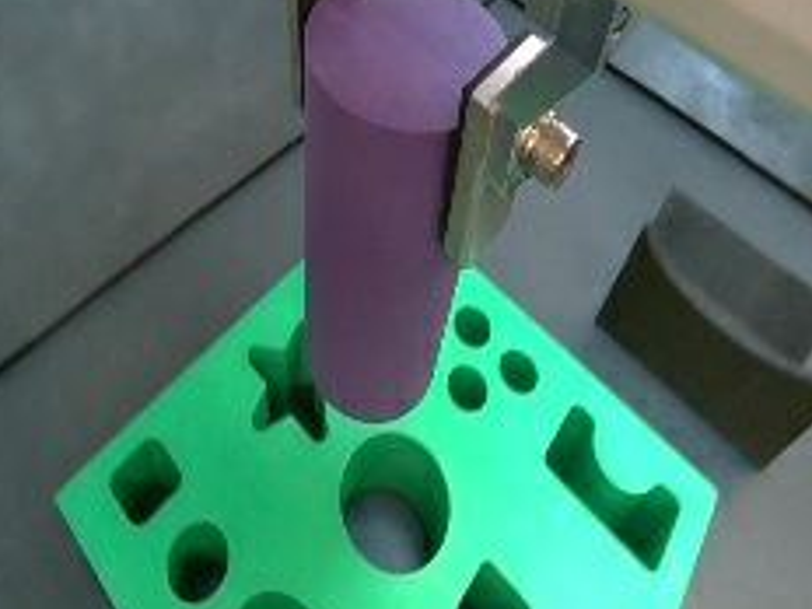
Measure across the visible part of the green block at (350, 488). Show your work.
Actual span ≈ 31.9 cm
Opposite edges: (64, 488), (712, 488)
Apparent span = 712 - 64 = 648 px
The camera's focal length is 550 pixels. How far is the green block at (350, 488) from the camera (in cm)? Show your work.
Depth = focal length * actual span / apparent span = 550 * 31.9 / 648 = 27.1 cm
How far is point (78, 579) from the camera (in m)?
0.279
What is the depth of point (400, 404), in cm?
18.2
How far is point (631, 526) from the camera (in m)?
0.302
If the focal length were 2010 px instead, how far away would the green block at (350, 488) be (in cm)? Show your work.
Depth = focal length * actual span / apparent span = 2010 * 31.9 / 648 = 98.9 cm
